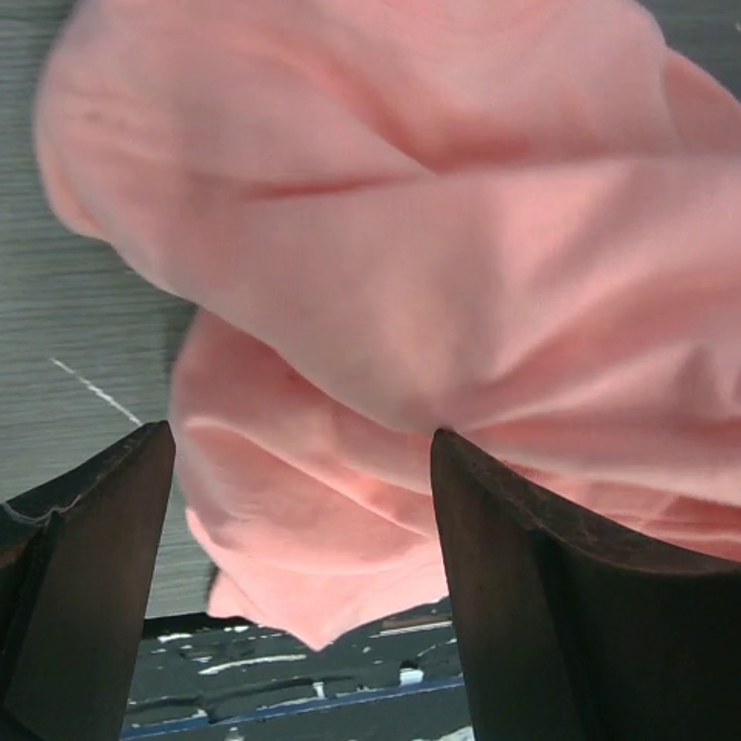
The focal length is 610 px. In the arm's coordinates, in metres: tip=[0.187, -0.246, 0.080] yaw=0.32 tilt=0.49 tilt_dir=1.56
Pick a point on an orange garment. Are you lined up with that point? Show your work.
Orange garment: at (488, 219)
Where the gripper would land: (279, 378)
Offset right in the image ≈ 0.054 m
Offset up in the image ≈ 0.049 m
Image right, in the arm's axes = (cos(yaw), sin(yaw)) = (cos(0.32), sin(0.32)) = (0.949, 0.315)
Image up, in the arm's axes = (-sin(yaw), cos(yaw)) = (-0.315, 0.949)
Move = offset right · image right + offset up · image up = 0.054 · (0.949, 0.315) + 0.049 · (-0.315, 0.949) = (0.036, 0.064) m
Goal = tip + move = (0.187, -0.246) + (0.036, 0.064) = (0.223, -0.182) m
Distance to move = √(0.036² + 0.064²) = 0.073 m
Lined up (within 0.02 m)? 0.073 ≥ 0.02, so no
